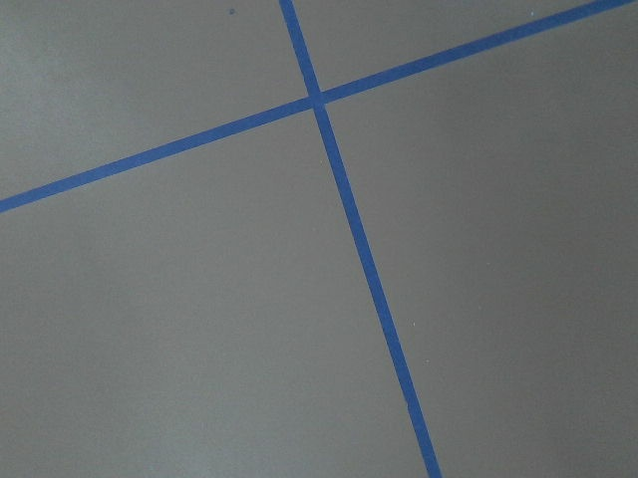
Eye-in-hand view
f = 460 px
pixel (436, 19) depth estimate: 0.366 m
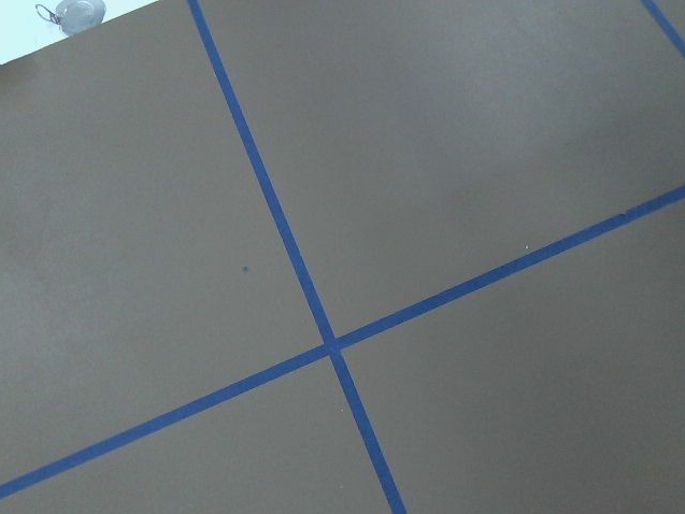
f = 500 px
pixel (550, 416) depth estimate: 0.383 m
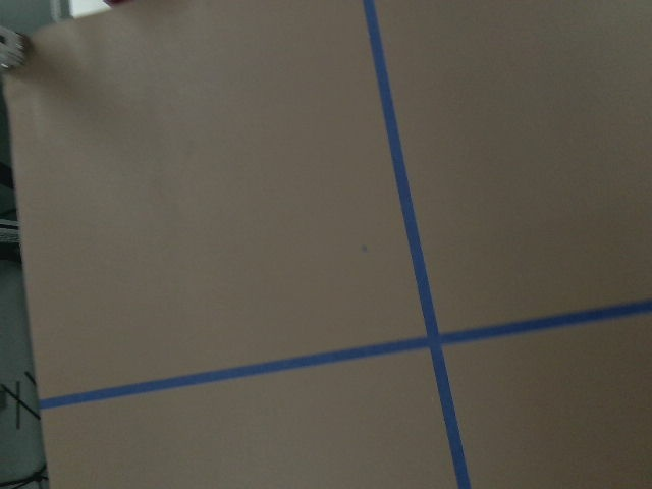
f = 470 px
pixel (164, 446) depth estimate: 0.414 m
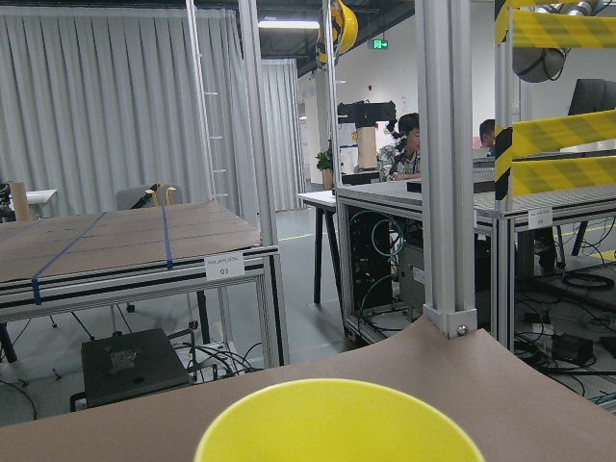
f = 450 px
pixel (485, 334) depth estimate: 0.377 m
